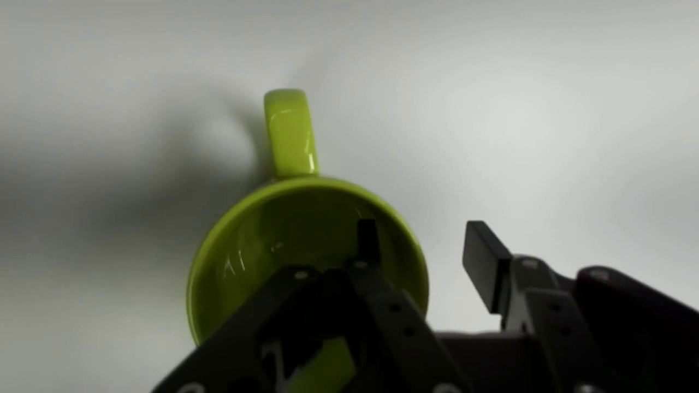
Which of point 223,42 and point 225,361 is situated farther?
point 223,42

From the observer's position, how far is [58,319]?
0.218m

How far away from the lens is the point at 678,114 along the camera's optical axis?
10.12 inches

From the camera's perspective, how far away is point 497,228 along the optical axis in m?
0.249

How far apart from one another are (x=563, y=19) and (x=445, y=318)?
19.4 centimetres

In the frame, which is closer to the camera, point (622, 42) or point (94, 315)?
point (94, 315)

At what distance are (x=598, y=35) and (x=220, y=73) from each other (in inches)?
8.79

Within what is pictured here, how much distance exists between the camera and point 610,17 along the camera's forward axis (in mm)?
242

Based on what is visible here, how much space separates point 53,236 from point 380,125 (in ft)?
0.610

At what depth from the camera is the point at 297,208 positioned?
0.212m

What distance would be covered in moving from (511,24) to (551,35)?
1.01 inches

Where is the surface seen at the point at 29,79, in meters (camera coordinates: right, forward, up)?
(-0.162, 0.202, 0.060)

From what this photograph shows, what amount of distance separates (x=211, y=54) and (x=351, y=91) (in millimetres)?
78

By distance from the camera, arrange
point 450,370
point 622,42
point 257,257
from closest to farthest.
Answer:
point 450,370 → point 257,257 → point 622,42

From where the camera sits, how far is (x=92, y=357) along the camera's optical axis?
0.223m

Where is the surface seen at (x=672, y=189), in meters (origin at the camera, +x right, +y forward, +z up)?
(0.210, 0.263, 0.006)

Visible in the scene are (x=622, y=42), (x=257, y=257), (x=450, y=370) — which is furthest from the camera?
(x=622, y=42)

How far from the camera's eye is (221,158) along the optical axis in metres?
0.220

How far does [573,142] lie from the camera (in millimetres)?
249

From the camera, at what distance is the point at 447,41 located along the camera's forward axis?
230mm

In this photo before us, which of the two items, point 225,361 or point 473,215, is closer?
point 225,361

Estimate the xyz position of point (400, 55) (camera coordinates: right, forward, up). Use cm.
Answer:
(2.8, 22.7, 8.1)
